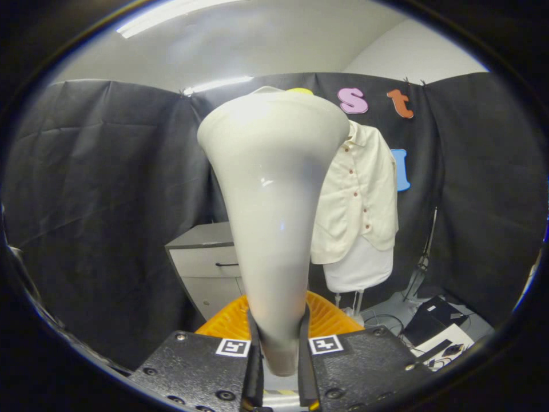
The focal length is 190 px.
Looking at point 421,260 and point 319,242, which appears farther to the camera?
point 421,260

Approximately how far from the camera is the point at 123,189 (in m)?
0.533

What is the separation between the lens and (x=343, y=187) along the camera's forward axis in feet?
2.232

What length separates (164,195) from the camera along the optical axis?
0.732 meters

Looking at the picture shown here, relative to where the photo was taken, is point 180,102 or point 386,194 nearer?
point 386,194

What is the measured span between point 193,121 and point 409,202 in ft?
4.826

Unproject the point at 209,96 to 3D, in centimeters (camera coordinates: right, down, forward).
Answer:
(-42.0, -79.8, 94.5)

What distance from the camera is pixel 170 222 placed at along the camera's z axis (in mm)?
741

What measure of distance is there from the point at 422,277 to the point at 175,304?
1899mm

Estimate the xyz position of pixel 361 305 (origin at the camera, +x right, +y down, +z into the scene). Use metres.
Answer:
(0.730, 0.950, 1.237)

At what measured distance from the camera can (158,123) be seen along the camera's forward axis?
0.696 meters

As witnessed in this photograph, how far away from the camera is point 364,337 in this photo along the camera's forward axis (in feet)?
0.190

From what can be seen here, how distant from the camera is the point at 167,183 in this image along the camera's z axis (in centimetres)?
75.6

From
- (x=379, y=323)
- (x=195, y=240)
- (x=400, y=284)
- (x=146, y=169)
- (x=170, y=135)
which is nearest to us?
(x=195, y=240)

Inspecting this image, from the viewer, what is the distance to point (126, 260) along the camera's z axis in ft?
1.677

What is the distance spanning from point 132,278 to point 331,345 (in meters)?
0.779

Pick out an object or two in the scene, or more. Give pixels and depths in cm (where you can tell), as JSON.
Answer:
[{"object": "white dress form", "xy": [358, 269], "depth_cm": 68.6}, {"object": "cream button-up shirt", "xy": [358, 194], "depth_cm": 67.3}, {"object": "dark box", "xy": [433, 320]}, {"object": "garment steamer", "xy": [273, 194]}, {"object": "grey drawer cabinet", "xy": [204, 257], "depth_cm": 52.5}, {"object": "orange ribbed basket", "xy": [221, 323], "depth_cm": 8.4}]

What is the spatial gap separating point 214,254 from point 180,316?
0.534 metres
